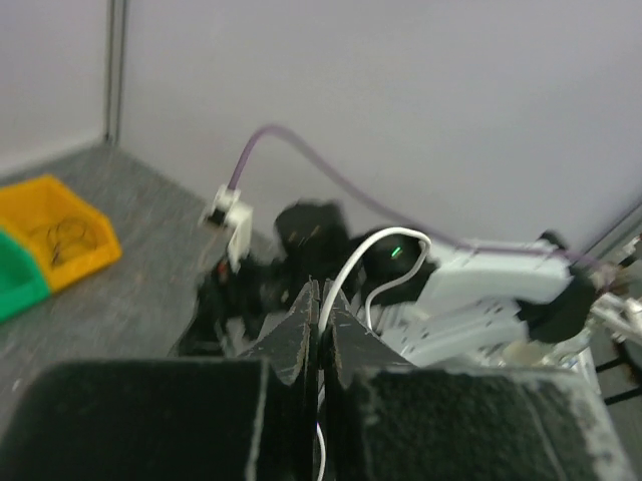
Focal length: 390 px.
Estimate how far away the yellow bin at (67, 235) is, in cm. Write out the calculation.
Physical size ≈ 18.9 cm
Edges: (21, 182), (93, 271)
Size in pixels = sqrt((93 - 21)^2 + (271 - 182)^2) = 114 px
Distance from the camera = focal length * physical size / size in pixels = 390 * 18.9 / 114 = 64.7 cm
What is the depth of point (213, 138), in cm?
86.2
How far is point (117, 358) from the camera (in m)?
0.570
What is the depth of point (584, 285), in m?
0.442
